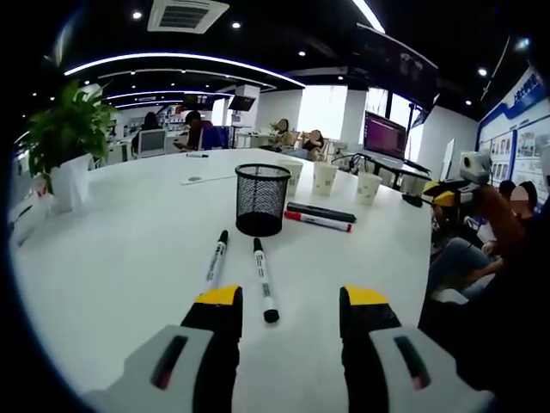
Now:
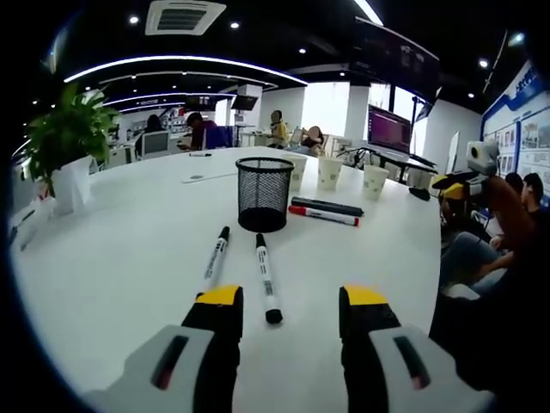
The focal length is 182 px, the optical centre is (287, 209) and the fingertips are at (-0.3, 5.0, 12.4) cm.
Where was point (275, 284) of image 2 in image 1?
[272, 286]
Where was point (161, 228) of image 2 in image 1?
[160, 230]
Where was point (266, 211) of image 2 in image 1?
[263, 216]
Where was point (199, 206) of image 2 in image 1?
[198, 209]
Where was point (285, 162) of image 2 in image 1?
[282, 169]
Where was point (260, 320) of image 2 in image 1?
[259, 320]
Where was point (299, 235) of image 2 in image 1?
[294, 240]
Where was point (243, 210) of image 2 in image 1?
[241, 214]
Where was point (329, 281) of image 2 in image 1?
[325, 284]
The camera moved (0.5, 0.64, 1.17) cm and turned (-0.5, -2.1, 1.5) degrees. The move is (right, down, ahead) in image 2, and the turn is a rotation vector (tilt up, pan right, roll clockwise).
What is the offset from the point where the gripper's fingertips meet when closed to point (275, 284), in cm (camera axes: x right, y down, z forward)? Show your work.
In image 1: (272, 286)
Lens distortion: small
With the camera's turn undone = (272, 286) rotated by (0.5, 2.1, -1.5) degrees = (281, 284)
Disparity in x = 281 - 275 = 6 px, too small to triangulate
Depth ≈ 18.3 cm
Right of the camera ≈ -1.3 cm
Down from the camera ≈ 8.1 cm
Offset = (right, down, depth) - fingertips = (-1.3, 8.1, 18.3) - (-0.3, 5.0, 12.4) = (-1.0, 3.1, 5.9) cm
Between the fingers? no
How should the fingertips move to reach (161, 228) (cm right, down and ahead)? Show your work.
In image 1: (160, 230)
Lens distortion: too large to triangulate
Depth ≈ 24.5 cm
Right of the camera ≈ -20.8 cm
Down from the camera ≈ 3.2 cm
Offset = (right, down, depth) - fingertips = (-20.8, 3.2, 24.5) - (-0.3, 5.0, 12.4) = (-20.5, -1.8, 12.1) cm
Between the fingers? no
